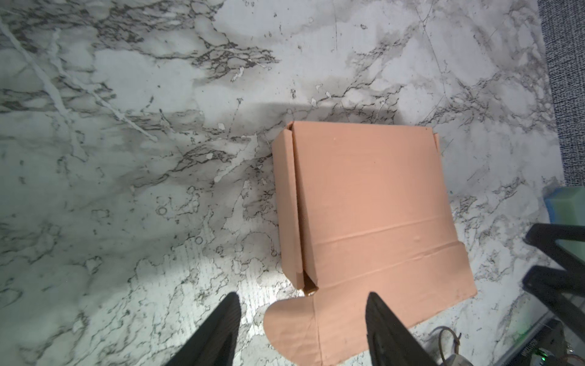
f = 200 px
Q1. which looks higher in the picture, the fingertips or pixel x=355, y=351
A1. the fingertips

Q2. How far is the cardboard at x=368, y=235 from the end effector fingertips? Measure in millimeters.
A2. 62 mm

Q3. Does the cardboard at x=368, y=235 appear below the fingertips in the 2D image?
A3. no

